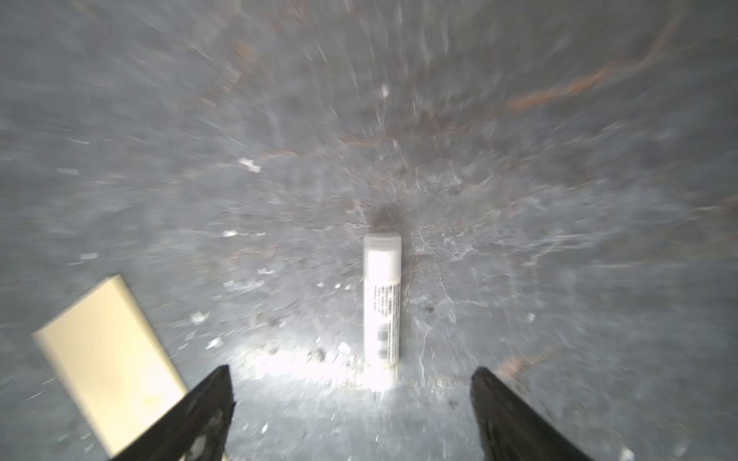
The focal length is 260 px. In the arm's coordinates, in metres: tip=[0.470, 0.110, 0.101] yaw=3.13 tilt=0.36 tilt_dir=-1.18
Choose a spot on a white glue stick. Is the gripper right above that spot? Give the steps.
White glue stick: at (381, 304)
Going straight down, the gripper lands at: (367, 295)
Gap right in the picture ≈ 0.010 m
Gap up in the picture ≈ -0.005 m
Picture right, in the arm's axes = (cos(yaw), sin(yaw)) = (cos(3.13), sin(3.13)) = (-1.000, 0.012)
Picture up, in the arm's axes = (-sin(yaw), cos(yaw)) = (-0.012, -1.000)
Move = gap right × picture right + gap up × picture up = 0.010 × (-1.000, 0.012) + (-0.005) × (-0.012, -1.000) = (-0.010, 0.005) m
Target = tip + move = (0.470, 0.110) + (-0.010, 0.005) = (0.460, 0.115) m
Length of the move = √((-0.010)² + 0.005²) = 0.011 m
Lined up (within 0.02 m)? 0.011 < 0.02, so yes
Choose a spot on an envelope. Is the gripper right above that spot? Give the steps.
Envelope: at (108, 359)
Going straight down, the gripper lands at: (367, 295)
Gap right in the picture ≈ -0.237 m
Gap up in the picture ≈ -0.080 m
Picture right, in the arm's axes = (cos(yaw), sin(yaw)) = (cos(3.13), sin(3.13)) = (-1.000, 0.012)
Picture up, in the arm's axes = (-sin(yaw), cos(yaw)) = (-0.012, -1.000)
Move = gap right × picture right + gap up × picture up = -0.237 × (-1.000, 0.012) + (-0.080) × (-0.012, -1.000) = (0.238, 0.077) m
Target = tip + move = (0.470, 0.110) + (0.238, 0.077) = (0.708, 0.187) m
Length of the move = √(0.238² + 0.077²) = 0.250 m
Lined up (within 0.02 m)? 0.250 ≥ 0.02, so no
